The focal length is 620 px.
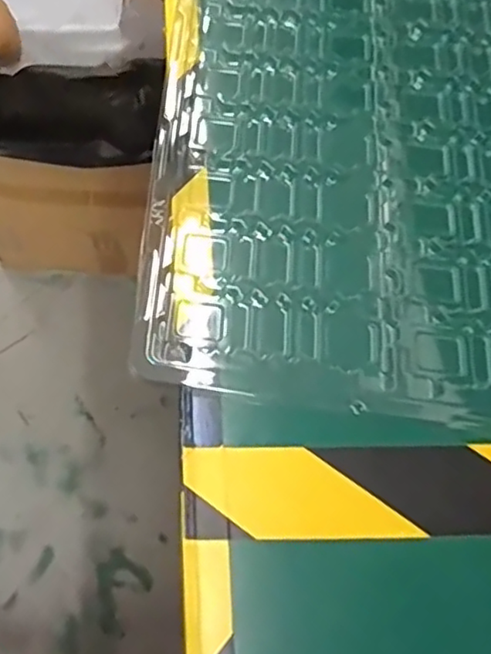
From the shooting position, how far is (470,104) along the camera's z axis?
1.263ft

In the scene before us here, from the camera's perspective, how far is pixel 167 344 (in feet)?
1.030

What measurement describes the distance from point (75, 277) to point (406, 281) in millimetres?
805

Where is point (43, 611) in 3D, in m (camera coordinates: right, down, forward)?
(-0.303, 0.402, 0.950)

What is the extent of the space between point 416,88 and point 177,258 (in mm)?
188

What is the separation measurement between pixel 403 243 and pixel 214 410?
5.35 inches

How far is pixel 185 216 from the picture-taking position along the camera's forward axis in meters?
0.329

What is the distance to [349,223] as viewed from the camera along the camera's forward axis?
346 millimetres

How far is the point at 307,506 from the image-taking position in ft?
1.030

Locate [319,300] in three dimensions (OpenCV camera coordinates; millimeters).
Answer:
(35, -18, 333)

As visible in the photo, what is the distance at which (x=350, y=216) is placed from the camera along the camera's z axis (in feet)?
1.141

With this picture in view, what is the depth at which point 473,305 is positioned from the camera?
0.348m

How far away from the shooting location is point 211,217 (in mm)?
333

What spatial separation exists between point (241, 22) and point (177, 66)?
5.6 cm

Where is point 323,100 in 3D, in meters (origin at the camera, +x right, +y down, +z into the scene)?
(0.046, -0.138, 0.365)

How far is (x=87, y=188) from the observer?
0.716 m

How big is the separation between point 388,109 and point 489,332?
0.455 feet

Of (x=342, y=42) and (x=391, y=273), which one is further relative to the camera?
(x=342, y=42)

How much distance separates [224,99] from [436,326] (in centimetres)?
17.0
